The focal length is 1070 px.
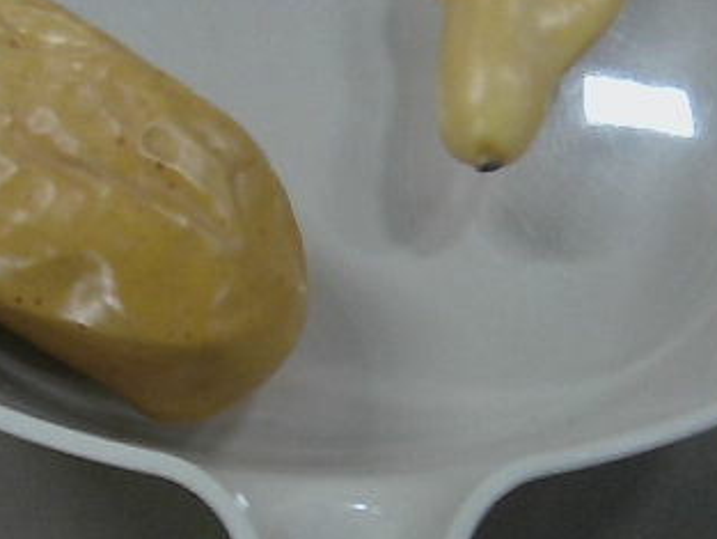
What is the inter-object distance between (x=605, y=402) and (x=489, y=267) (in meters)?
0.04

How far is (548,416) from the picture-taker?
0.703 ft

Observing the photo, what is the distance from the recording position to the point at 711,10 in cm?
24.5

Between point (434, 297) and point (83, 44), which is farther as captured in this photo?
point (434, 297)

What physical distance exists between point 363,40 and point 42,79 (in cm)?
8.1

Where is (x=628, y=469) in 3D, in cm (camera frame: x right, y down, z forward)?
(5.4, 4.0, 21.7)

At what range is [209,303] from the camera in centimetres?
16.9

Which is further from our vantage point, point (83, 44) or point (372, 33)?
point (372, 33)

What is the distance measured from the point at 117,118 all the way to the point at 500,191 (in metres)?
0.09

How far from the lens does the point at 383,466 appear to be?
20.6cm

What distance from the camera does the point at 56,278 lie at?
6.45 inches

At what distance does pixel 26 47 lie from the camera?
0.17 metres

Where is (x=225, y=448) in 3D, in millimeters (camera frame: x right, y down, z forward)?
(-26, 35, 206)

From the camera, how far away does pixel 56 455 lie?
207 millimetres

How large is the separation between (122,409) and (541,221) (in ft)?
0.31

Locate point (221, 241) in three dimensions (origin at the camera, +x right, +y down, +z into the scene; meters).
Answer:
(-0.022, -0.004, 0.168)

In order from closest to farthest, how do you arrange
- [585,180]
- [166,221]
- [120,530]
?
[166,221] → [120,530] → [585,180]

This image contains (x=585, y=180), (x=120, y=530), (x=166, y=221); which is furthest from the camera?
(x=585, y=180)

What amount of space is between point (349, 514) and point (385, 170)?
89 mm

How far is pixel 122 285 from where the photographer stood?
0.542 feet

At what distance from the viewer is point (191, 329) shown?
16.8 centimetres

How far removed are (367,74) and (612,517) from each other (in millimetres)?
104

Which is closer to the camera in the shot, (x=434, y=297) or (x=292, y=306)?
(x=292, y=306)
